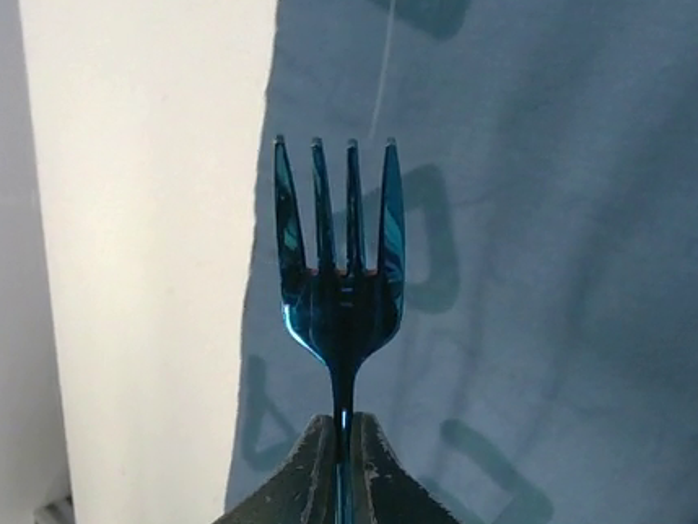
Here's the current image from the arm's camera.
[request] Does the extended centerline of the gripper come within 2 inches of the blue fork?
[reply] Yes
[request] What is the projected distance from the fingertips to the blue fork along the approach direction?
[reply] Around 0.5 inches to go.
